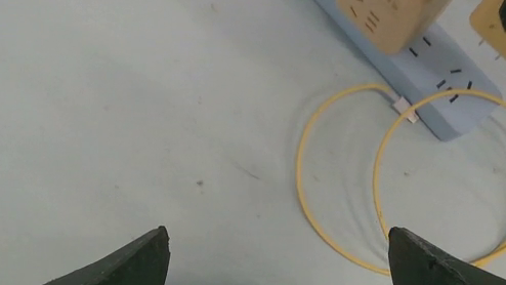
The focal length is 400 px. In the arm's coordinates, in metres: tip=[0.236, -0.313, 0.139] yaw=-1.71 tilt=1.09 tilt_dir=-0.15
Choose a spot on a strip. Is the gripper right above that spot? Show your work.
Strip: pixel (443, 75)
Where the gripper would land: (275, 253)
Gap right in the picture: about 0.112 m
Gap up in the picture: about 0.115 m
Picture right, in the arm's axes = (cos(yaw), sin(yaw)) = (cos(-1.71), sin(-1.71)) = (-0.139, -0.990)
Picture up, in the arm's axes = (-sin(yaw), cos(yaw)) = (0.990, -0.139)
Move = gap right * picture right + gap up * picture up = 0.112 * (-0.139, -0.990) + 0.115 * (0.990, -0.139) = (0.098, -0.127) m
New position = tip + move = (0.236, -0.313) + (0.098, -0.127) = (0.334, -0.440) m
Distance to move = sqrt(0.098^2 + (-0.127)^2) = 0.160 m
Lined up (within 0.02 m)? 0.160 >= 0.02, so no
